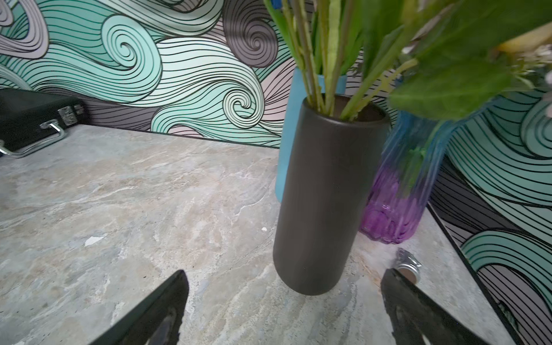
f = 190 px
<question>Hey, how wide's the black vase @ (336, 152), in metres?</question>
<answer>0.079 metres</answer>
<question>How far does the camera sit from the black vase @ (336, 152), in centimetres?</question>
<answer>15.1 centimetres</answer>
